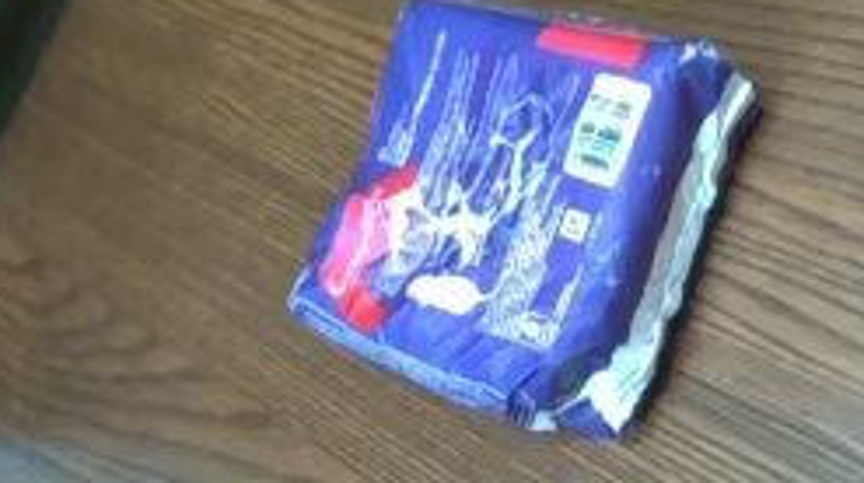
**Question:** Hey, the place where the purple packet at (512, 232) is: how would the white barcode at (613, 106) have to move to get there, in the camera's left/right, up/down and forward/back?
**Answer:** Left by 32 mm / down by 39 mm / forward by 7 mm.

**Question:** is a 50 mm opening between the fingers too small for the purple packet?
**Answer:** Yes.

